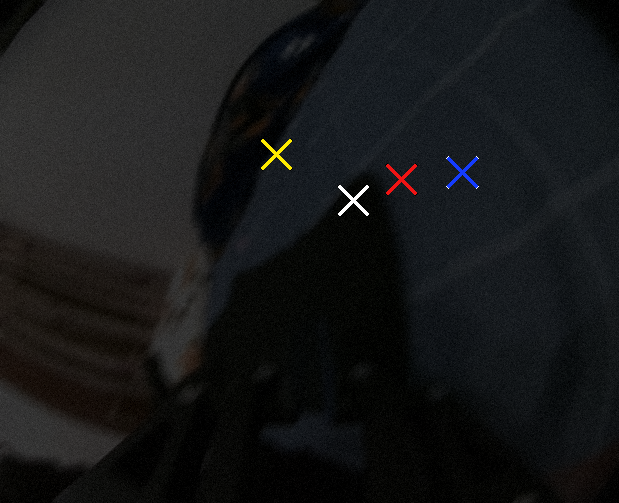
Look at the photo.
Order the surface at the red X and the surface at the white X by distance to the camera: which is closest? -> surface at the red X
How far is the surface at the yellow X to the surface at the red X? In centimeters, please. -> 37.9
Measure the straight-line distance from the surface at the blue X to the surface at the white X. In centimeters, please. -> 9.1
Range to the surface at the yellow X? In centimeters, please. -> 48.2
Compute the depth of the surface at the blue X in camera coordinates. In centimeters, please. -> 11.4
